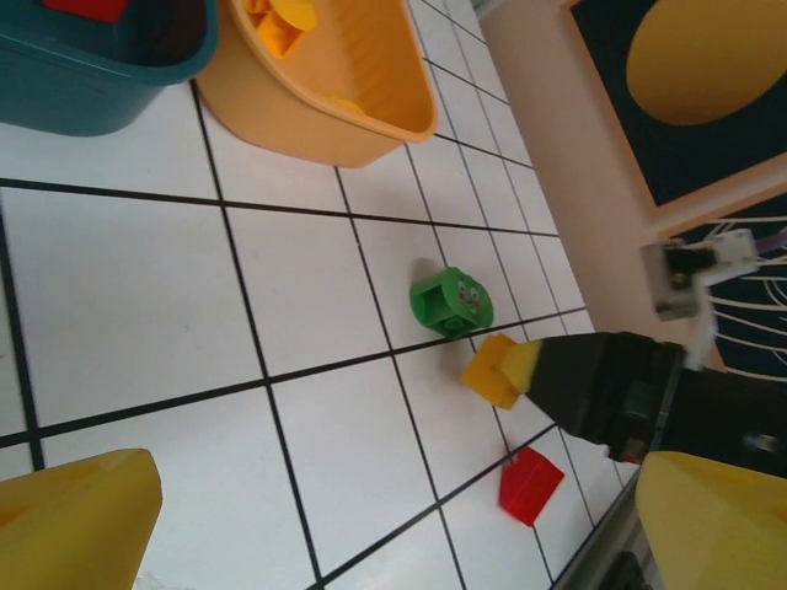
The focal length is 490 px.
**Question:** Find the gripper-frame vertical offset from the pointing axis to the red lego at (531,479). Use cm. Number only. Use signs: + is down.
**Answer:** 20.1

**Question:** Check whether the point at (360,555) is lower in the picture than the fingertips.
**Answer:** yes

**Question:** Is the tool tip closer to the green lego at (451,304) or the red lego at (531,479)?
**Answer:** green lego

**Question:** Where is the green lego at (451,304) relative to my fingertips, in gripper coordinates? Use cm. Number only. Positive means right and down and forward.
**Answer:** [3.9, 8.3, 23.4]

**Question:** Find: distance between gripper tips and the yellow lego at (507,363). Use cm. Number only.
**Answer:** 22.3

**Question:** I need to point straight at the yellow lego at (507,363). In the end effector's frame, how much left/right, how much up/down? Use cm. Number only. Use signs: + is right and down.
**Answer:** [7.0, 10.0]

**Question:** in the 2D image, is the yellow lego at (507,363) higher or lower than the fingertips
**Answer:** higher

